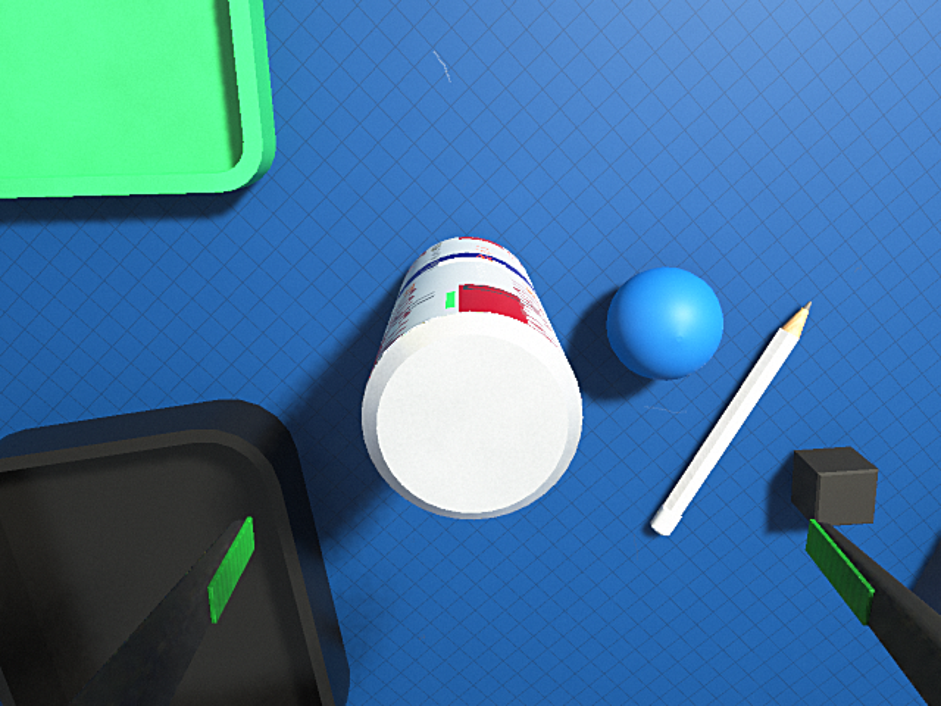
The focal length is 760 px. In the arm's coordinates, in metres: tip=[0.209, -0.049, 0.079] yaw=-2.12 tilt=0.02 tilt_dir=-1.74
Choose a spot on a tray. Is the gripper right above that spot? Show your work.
Tray: at (133, 97)
Going straight down, the gripper lands at: (511, 430)
Gap right in the image ≈ -0.132 m
Gap up in the image ≈ 0.078 m
Image right, in the arm's axes = (cos(yaw), sin(yaw)) = (cos(-2.12), sin(-2.12)) = (-0.522, -0.853)
Image up, in the arm's axes = (-sin(yaw), cos(yaw)) = (0.853, -0.522)
Move = gap right × image right + gap up × image up = -0.132 × (-0.522, -0.853) + 0.078 × (0.853, -0.522) = (0.135, 0.072) m
Goal = tip + move = (0.209, -0.049) + (0.135, 0.072) = (0.344, 0.023) m
Distance to move = √(0.135² + 0.072²) = 0.153 m
Lined up (within 0.02 m)? 0.153 ≥ 0.02, so no
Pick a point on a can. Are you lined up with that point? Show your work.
Can: at (471, 387)
Going straight down, the gripper lands at: (511, 430)
Gap right in the image ≈ -0.010 m
Gap up in the image ≈ 0.010 m
Image right, in the arm's axes = (cos(yaw), sin(yaw)) = (cos(-2.12), sin(-2.12)) = (-0.522, -0.853)
Image up, in the arm's axes = (-sin(yaw), cos(yaw)) = (0.853, -0.522)
Move = gap right × image right + gap up × image up = -0.010 × (-0.522, -0.853) + 0.010 × (0.853, -0.522) = (0.014, 0.003) m
Goal = tip + move = (0.209, -0.049) + (0.014, 0.003) = (0.223, -0.046) m
Distance to move = √(0.014² + 0.003²) = 0.014 m
Lined up (within 0.02 m)? 0.014 < 0.02, so yes
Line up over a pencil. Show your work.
Pencil: at (730, 422)
Going straight down, the gripper lands at: (511, 430)
Gap right in the image ≈ 0.099 m
Gap up in the image ≈ -0.049 m
Image right, in the arm's axes = (cos(yaw), sin(yaw)) = (cos(-2.12), sin(-2.12)) = (-0.522, -0.853)
Image up, in the arm's axes = (-sin(yaw), cos(yaw)) = (0.853, -0.522)
Move = gap right × image right + gap up × image up = 0.099 × (-0.522, -0.853) + (-0.049) × (0.853, -0.522) = (-0.093, -0.059) m
Goal = tip + move = (0.209, -0.049) + (-0.093, -0.059) = (0.116, -0.108) m
Distance to move = √((-0.093)² + (-0.059)²) = 0.110 m
Already lined up (within 0.02 m)? 0.110 ≥ 0.02, so no
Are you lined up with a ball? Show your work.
Ball: at (665, 324)
Going straight down, the gripper lands at: (511, 430)
Gap right in the image ≈ 0.059 m
Gap up in the image ≈ 0.002 m
Image right, in the arm's axes = (cos(yaw), sin(yaw)) = (cos(-2.12), sin(-2.12)) = (-0.522, -0.853)
Image up, in the arm's axes = (-sin(yaw), cos(yaw)) = (0.853, -0.522)
Move = gap right × image right + gap up × image up = 0.059 × (-0.522, -0.853) + 0.002 × (0.853, -0.522) = (-0.029, -0.051) m
Goal = tip + move = (0.209, -0.049) + (-0.029, -0.051) = (0.180, -0.100) m
Distance to move = √((-0.029)² + (-0.051)²) = 0.059 m
Lined up (within 0.02 m)? 0.059 ≥ 0.02, so no
